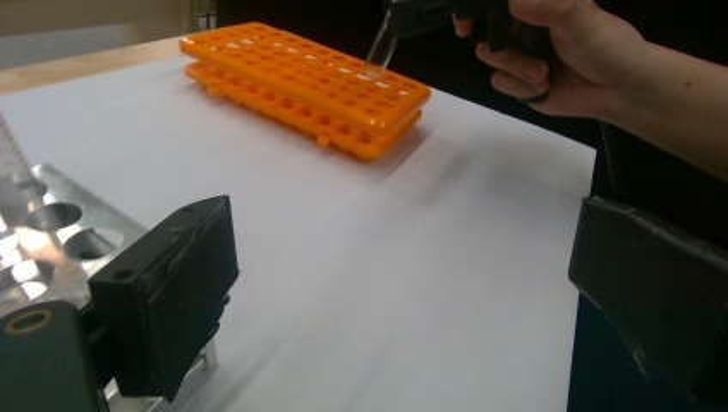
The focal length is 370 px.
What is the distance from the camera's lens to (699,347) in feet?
0.214

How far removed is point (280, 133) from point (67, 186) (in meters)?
0.219

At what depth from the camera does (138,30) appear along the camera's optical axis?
1502mm

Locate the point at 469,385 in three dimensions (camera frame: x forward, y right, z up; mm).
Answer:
(205, 58, -99)

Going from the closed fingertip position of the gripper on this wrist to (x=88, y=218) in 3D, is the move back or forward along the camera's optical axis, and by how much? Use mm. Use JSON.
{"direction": "forward", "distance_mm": 39}

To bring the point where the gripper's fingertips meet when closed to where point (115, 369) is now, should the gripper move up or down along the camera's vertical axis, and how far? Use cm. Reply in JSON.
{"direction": "down", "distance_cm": 2.7}

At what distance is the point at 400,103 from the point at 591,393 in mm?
267

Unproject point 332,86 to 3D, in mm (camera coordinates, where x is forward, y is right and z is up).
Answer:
(353, -30, 113)

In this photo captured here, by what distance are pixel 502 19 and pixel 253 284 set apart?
247mm

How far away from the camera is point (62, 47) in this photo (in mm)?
1331

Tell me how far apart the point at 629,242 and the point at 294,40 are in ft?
1.431

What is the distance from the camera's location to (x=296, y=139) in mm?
361

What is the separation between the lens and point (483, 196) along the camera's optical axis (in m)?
0.346

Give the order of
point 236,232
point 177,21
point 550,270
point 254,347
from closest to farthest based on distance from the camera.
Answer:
point 254,347 < point 236,232 < point 550,270 < point 177,21

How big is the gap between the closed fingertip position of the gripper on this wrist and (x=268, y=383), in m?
0.129

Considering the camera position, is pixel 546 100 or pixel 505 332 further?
pixel 546 100

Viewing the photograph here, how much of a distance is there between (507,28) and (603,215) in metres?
0.229

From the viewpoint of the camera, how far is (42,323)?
5.8 centimetres

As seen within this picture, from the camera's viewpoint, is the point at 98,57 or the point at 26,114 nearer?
the point at 26,114

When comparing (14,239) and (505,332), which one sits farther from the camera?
(505,332)

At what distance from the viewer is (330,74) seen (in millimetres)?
381

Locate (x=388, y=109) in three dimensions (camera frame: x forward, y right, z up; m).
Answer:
(0.341, 0.023, 0.089)

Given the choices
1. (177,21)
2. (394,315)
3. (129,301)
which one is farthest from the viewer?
(177,21)

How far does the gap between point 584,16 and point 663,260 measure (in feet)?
0.787

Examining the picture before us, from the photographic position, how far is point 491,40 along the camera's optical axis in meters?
0.273

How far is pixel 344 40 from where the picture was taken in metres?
1.234

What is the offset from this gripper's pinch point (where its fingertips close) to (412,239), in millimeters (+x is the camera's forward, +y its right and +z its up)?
(174, 28, -23)
